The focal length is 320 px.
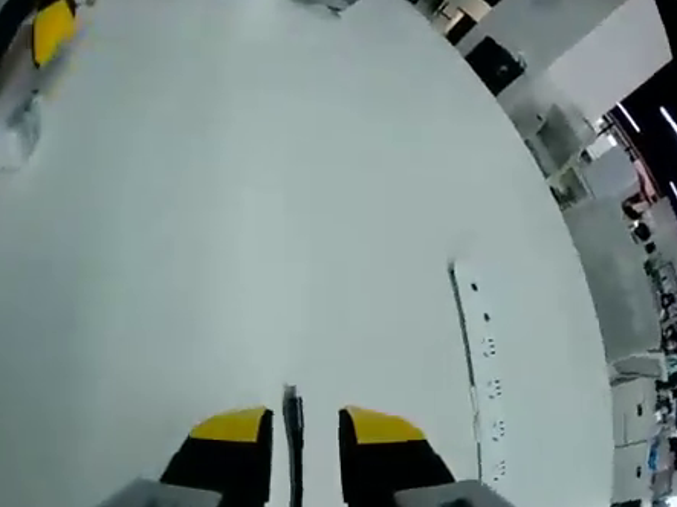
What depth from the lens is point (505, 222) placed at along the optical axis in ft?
1.48

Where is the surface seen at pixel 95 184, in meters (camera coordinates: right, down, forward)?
(-0.158, -0.049, 0.166)

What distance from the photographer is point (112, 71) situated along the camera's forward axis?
21.0 cm

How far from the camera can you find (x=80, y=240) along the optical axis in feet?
0.48

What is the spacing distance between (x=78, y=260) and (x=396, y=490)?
0.627 ft

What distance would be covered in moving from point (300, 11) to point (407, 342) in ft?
1.93

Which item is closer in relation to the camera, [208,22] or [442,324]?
[442,324]

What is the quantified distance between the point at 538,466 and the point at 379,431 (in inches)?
14.11

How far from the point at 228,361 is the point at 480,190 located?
427mm

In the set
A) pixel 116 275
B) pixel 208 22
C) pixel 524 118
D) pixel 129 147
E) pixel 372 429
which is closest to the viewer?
pixel 372 429

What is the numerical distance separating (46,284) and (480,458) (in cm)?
35.8

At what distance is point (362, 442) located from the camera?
8.3 cm

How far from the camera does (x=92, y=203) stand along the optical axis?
0.16 metres

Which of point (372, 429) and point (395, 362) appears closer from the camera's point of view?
point (372, 429)

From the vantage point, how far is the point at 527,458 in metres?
0.27

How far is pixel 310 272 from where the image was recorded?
8.81 inches

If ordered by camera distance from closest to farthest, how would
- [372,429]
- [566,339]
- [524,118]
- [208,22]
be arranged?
[372,429] → [208,22] → [566,339] → [524,118]

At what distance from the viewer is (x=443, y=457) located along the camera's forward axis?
0.21 meters

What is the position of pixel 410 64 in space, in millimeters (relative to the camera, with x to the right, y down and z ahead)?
(162, -404, 597)

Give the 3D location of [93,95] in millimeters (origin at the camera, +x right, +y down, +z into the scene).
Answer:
(-201, -140, 190)

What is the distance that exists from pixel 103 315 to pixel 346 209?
0.20 metres

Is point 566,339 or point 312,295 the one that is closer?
point 312,295

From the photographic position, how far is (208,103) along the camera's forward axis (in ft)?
0.82
